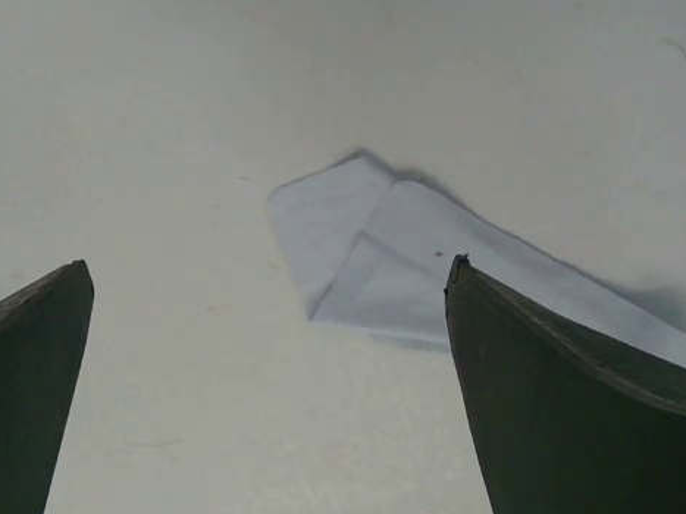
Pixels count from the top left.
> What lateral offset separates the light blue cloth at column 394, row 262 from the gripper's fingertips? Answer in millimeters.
52 millimeters right
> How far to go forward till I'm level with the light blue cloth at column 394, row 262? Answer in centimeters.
About 6.9 centimeters
